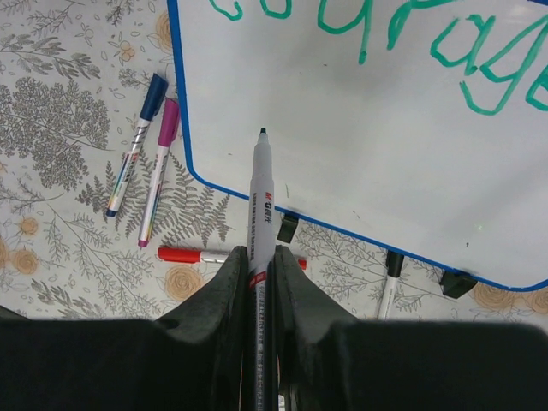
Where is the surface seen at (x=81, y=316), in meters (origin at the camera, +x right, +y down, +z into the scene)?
(-0.204, 0.118, 0.383)

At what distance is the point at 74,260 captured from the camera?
0.374m

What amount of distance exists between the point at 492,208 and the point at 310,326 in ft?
0.704

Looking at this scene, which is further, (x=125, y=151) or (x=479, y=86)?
(x=125, y=151)

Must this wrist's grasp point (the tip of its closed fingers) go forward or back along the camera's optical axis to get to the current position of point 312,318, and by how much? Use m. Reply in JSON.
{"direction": "back", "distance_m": 0.070}

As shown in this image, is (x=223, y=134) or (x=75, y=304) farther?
(x=75, y=304)

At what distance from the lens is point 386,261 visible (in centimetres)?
33.7

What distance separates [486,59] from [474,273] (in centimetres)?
19.6

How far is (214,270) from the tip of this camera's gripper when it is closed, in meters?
0.221

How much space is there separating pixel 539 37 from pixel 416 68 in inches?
1.88

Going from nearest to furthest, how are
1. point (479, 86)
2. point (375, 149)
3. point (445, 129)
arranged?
point (479, 86) → point (445, 129) → point (375, 149)

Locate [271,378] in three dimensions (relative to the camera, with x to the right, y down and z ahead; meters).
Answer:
(-0.001, 0.044, 0.094)

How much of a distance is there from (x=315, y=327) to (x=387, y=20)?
14.8 centimetres

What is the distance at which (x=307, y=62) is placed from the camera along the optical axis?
196mm

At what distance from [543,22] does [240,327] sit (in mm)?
163

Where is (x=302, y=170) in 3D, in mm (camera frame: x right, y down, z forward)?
(20, -25, 270)

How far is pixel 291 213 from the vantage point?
1.048ft

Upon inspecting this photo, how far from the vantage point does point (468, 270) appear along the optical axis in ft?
1.000

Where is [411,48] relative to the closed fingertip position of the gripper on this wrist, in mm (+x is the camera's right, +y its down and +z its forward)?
(69, -92, 23)

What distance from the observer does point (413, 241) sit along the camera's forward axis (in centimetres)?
29.7

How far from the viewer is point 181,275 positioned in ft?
1.192

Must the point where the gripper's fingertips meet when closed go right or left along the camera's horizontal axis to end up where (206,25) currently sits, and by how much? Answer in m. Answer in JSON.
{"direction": "left", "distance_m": 0.031}

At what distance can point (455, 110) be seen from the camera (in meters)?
0.191

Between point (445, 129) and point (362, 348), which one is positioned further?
point (445, 129)

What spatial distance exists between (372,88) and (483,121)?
2.30 inches

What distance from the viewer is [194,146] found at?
0.287m

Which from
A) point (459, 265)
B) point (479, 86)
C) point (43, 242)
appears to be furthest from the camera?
point (43, 242)
